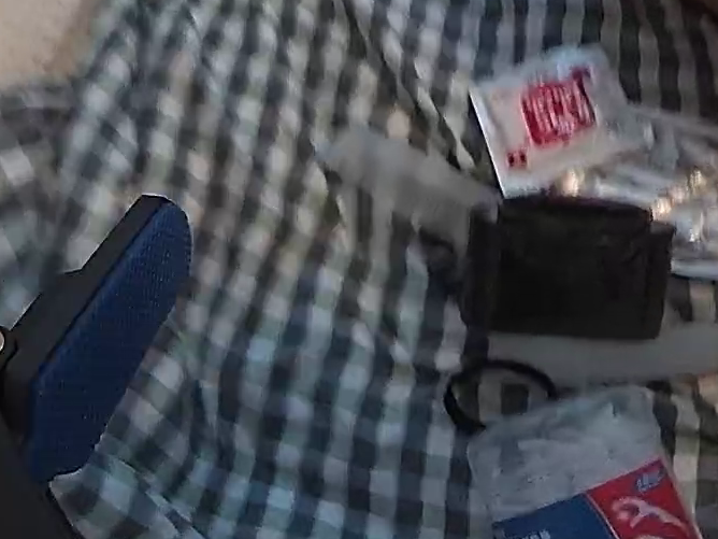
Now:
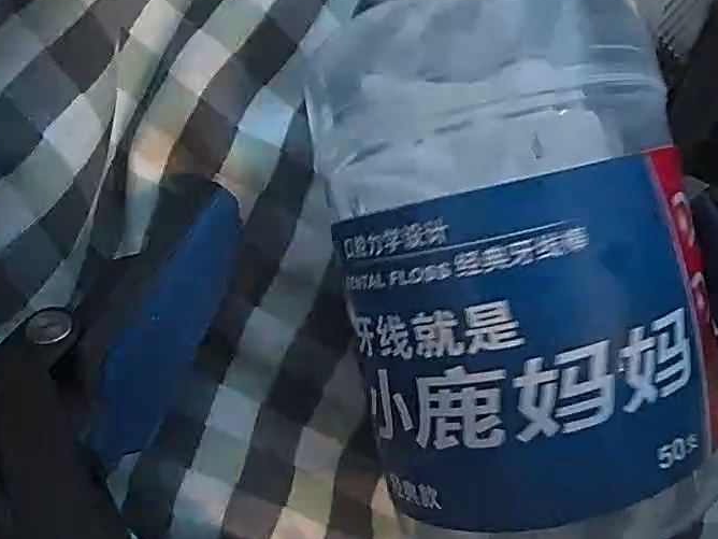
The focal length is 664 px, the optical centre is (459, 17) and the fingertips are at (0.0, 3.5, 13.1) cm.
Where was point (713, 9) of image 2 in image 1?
[471, 243]
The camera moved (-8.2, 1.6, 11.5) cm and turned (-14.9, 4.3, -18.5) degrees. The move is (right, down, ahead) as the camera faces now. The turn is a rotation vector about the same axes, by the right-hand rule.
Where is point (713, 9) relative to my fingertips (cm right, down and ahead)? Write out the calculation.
Match in image 1: (471, 243)
Lens distortion: small
With the camera's turn undone = (471, 243) rotated by (14.9, -4.3, 18.5) degrees = (380, 50)
Disparity in x = 380 - 713 = -333 px
Pixels from centre = 380 - 459 = -79 px
Depth = (focal length · move right - pixels from centre · move ahead) / disparity = (664 · (-8.2) - (-79) · 11.5) / (-333) = (-5444.8 - (-908.5)) / (-333) = -4536.3 / (-333) = 13.6 cm
Right of the camera ≈ 5.5 cm
Down from the camera ≈ -0.2 cm
From the fingertips = (right, down, depth) - fingertips = (5.5, -0.2, 13.6) - (0.0, 3.5, 13.1) = (5.5, -3.7, 0.5) cm
Would the fingertips close on that exact spot? no
